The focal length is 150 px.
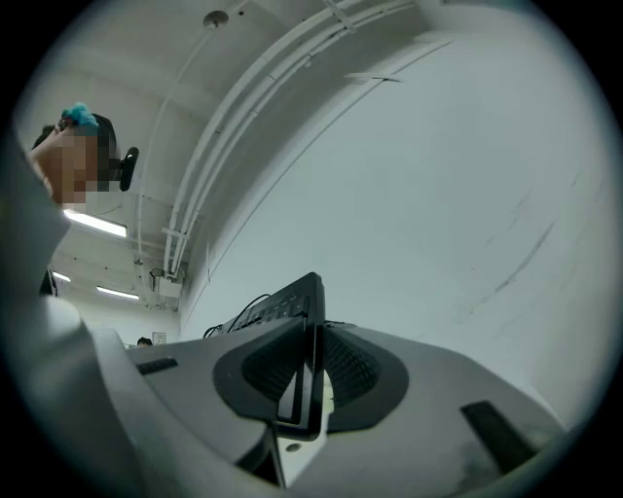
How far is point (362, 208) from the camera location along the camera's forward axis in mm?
522

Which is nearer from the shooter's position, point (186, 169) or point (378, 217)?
point (378, 217)

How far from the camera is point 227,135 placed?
1.065m

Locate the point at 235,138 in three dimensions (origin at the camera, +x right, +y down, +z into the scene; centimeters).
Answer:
(-72.6, -102.6, 111.0)

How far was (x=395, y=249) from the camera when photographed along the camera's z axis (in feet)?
1.353

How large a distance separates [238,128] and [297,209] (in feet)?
3.646

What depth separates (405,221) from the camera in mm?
410

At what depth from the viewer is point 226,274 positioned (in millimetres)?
1260

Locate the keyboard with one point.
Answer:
(307, 374)

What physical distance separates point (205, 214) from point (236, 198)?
5.134ft

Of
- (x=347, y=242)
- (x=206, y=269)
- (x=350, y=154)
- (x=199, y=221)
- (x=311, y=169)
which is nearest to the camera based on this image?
(x=347, y=242)

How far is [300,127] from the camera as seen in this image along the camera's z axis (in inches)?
44.06

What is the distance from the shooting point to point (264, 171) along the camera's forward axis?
1311mm

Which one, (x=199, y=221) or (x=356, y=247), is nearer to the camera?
(x=356, y=247)

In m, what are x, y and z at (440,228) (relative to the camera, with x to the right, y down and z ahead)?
(0.365, -0.054, 0.337)

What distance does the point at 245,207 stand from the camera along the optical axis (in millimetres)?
1351

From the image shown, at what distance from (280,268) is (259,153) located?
1.663 m

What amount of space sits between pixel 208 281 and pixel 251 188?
4.240ft
